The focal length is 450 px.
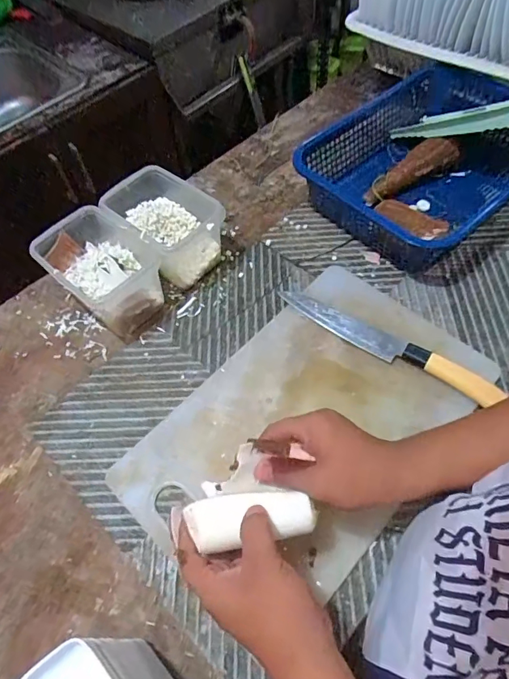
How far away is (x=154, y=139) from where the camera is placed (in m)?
1.228

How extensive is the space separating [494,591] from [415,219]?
17.36 inches

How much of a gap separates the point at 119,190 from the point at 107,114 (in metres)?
0.623

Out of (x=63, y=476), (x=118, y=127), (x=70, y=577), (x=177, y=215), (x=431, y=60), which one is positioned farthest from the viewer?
(x=118, y=127)

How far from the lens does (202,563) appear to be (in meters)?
0.365

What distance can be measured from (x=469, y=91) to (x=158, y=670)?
844mm

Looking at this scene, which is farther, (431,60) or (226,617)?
(431,60)

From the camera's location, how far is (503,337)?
548mm

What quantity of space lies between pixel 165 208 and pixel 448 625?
55.8 cm

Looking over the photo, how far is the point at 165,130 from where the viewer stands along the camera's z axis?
4.116ft

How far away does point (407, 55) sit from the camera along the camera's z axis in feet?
2.376

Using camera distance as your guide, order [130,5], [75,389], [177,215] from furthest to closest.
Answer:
1. [130,5]
2. [177,215]
3. [75,389]

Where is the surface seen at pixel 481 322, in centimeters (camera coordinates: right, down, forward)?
(28.2, -2.1, 55.9)

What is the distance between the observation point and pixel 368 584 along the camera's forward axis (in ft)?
1.392

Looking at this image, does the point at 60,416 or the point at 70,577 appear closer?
the point at 70,577

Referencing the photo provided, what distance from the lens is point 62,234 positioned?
58.2 cm

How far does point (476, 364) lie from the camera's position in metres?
0.528

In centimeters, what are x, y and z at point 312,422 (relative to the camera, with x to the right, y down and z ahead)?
(5.0, 7.2, 38.9)

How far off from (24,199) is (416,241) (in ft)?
3.227

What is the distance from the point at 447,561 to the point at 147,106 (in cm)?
123.0

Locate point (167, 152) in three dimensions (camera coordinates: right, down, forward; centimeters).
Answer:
(-24.6, -52.9, 127.3)

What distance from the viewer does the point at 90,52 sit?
3.764ft

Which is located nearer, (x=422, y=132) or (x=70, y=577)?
(x=70, y=577)
